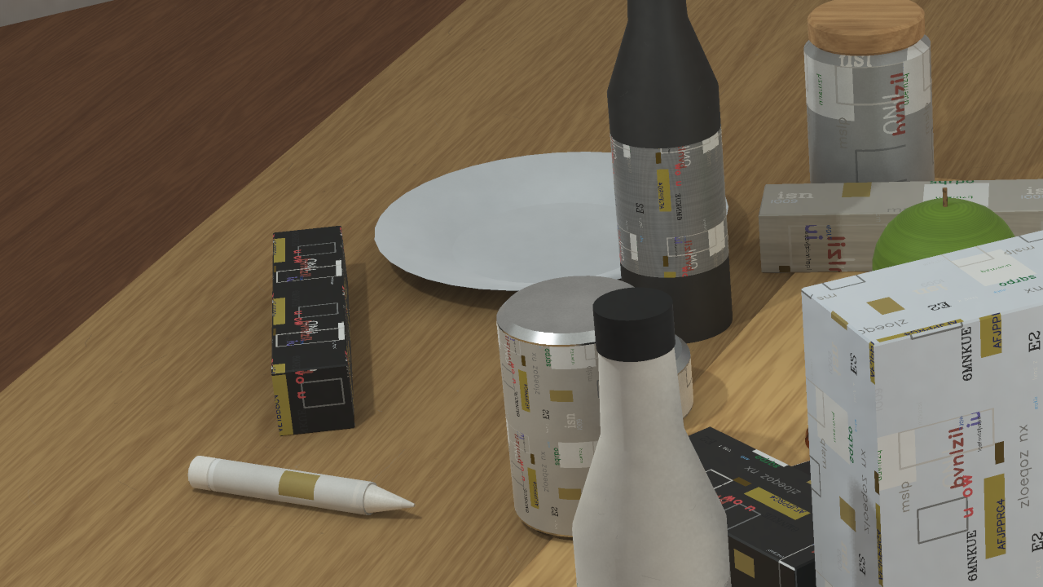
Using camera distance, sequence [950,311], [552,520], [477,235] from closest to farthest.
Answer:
[950,311]
[552,520]
[477,235]

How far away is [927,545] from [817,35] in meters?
0.645

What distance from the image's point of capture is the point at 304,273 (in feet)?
5.411

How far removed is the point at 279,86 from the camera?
3988 mm

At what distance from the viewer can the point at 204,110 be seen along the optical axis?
12.875 ft

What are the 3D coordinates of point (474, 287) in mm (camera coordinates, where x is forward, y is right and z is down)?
(1657, -26, -3)

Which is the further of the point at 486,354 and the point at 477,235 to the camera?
the point at 477,235

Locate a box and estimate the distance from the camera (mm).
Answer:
(311, 332), 1576 mm

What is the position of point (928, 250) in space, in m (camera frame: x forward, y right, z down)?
(1.544, 0.213, -0.022)

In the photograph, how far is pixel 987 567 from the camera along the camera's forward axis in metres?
1.118

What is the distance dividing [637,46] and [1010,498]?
20.00 inches

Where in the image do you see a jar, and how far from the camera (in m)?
(869, 93), 1.694 m

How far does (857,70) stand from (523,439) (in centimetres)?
39.6

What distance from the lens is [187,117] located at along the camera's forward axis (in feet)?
12.808

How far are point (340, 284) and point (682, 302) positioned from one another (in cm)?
19.0

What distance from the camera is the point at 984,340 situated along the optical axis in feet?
3.543

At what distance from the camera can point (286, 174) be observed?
189.6cm

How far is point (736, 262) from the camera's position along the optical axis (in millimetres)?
1707

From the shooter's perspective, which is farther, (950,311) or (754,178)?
(754,178)
